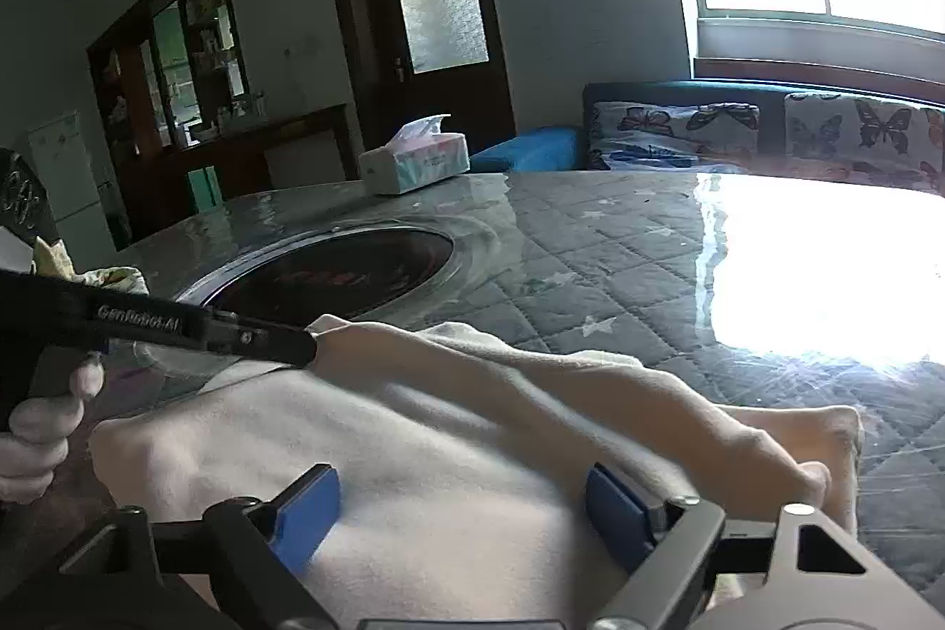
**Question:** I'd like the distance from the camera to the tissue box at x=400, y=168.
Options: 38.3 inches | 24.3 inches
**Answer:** 24.3 inches

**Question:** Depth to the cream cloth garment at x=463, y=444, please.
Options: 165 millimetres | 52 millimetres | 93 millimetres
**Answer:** 165 millimetres

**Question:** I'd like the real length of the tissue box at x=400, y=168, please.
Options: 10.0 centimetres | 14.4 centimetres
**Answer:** 14.4 centimetres

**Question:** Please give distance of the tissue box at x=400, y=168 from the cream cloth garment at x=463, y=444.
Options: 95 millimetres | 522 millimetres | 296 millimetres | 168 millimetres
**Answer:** 522 millimetres

